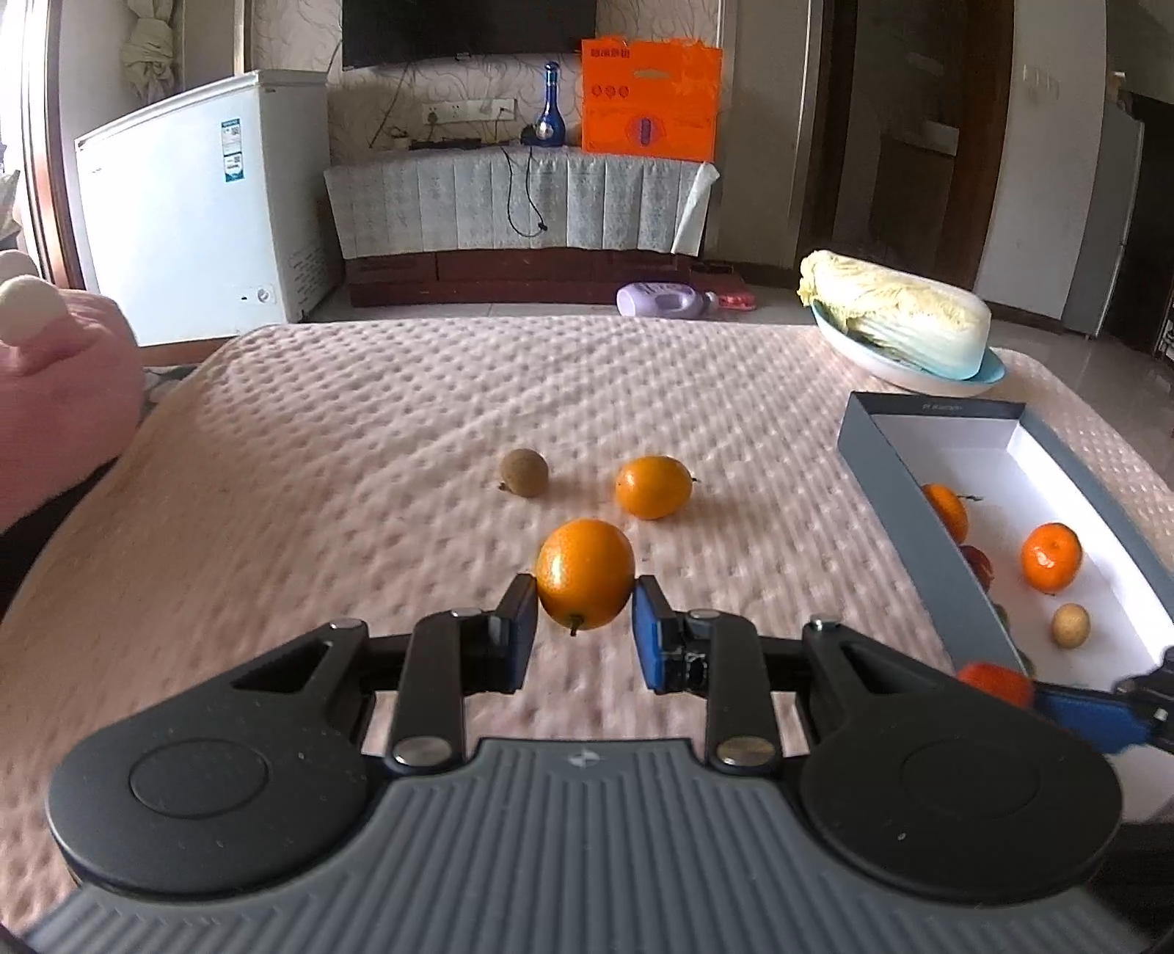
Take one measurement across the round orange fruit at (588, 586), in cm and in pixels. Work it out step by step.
Physical size: about 3.1 cm
Endpoints: (574, 520), (597, 627)
Size in pixels = sqrt((597 - 574)^2 + (627 - 520)^2) = 109 px
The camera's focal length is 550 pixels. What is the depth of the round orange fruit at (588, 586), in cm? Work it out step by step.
Distance from the camera = focal length * physical size / size in pixels = 550 * 3.1 / 109 = 15.6 cm
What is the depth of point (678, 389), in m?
0.39
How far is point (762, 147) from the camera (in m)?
1.76
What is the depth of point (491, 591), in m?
0.24
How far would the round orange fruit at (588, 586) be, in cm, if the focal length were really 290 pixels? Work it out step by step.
Distance from the camera = focal length * physical size / size in pixels = 290 * 3.1 / 109 = 8.2 cm
